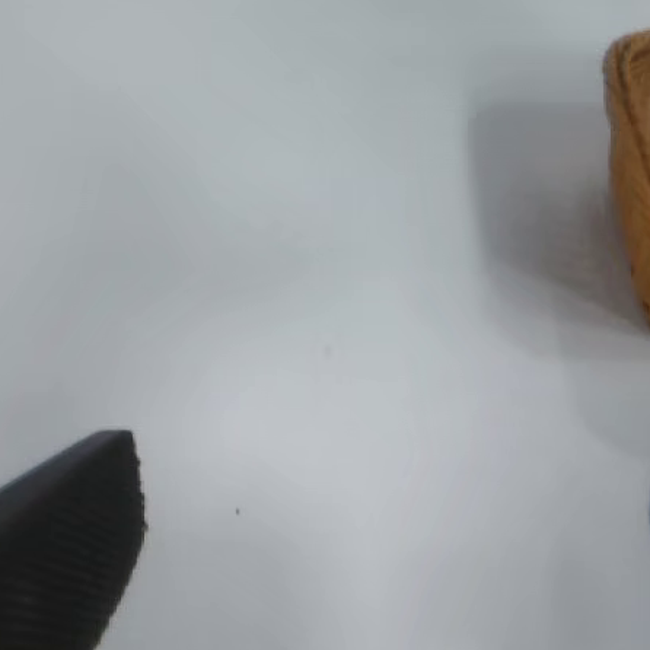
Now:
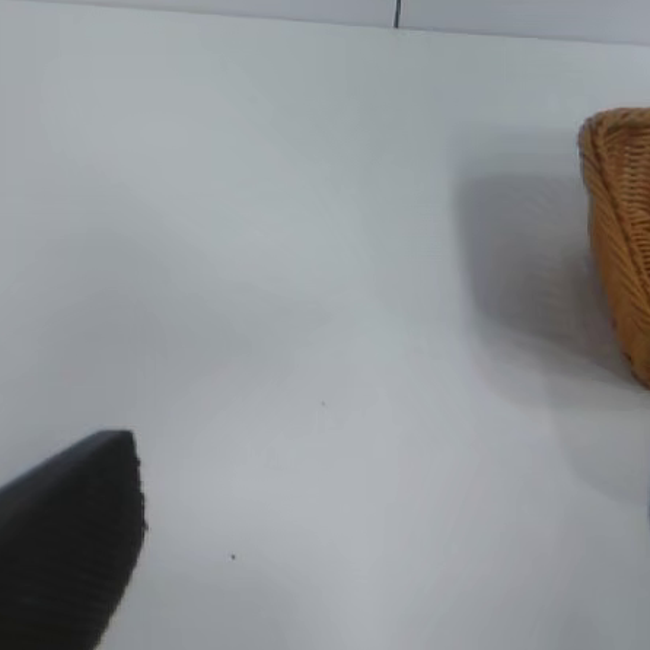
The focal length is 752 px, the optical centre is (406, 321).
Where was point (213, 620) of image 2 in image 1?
[216, 574]
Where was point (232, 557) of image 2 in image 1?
[235, 510]
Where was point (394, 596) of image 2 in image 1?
[399, 551]
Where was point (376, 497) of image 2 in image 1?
[382, 450]
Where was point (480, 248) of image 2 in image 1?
[491, 185]
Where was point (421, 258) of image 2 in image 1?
[430, 196]
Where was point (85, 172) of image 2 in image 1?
[73, 100]
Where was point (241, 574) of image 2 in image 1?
[244, 528]
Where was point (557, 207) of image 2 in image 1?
[574, 140]
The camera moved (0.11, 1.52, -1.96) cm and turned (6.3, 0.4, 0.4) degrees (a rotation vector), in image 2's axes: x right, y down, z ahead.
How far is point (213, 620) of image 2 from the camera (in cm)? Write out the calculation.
In image 1: (216, 574)
Lens distortion: small
Without the rotation = (216, 574) rotated by (-6.3, -0.4, -0.4) degrees = (204, 672)
Parallax in y = 672 − 620 = 52 px
Pixels from centre = 672 − 321 = 351 px
Depth = (focal length × move down − pixels from centre × move ahead) ÷ parallax = (752 × 1.52 − 351 × (-1.96)) ÷ 52 = (1143.04 − (-687.96)) ÷ 52 = 1831 ÷ 52 = 35.2 cm
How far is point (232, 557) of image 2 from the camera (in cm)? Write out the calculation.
In image 1: (235, 510)
Lens distortion: small
Without the rotation = (235, 510) rotated by (-6.3, -0.4, -0.4) degrees = (225, 602)
Parallax in y = 602 − 557 = 45 px
Pixels from centre = 602 − 321 = 281 px
Depth = (focal length × move down − pixels from centre × move ahead) ÷ parallax = (752 × 1.52 − 281 × (-1.96)) ÷ 45 = (1143.04 − (-550.76)) ÷ 45 = 1693.8 ÷ 45 = 37.6 cm
